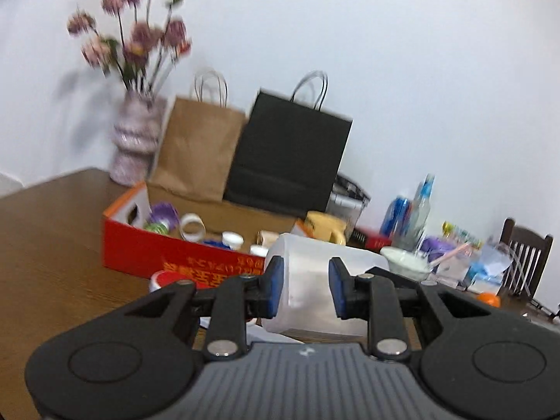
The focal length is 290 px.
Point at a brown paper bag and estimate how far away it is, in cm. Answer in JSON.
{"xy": [203, 132], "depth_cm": 70.2}
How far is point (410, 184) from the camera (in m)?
0.918
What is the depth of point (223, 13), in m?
0.698
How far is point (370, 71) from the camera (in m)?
0.817
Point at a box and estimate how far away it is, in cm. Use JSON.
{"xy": [134, 251], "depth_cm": 30.7}
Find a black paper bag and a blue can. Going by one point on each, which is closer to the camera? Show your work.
Black paper bag: pixel (286, 160), depth ≈ 71.1 cm
Blue can: pixel (396, 214), depth ≈ 87.4 cm
Comparison: 71.1 < 87.4
Closer to the camera: black paper bag
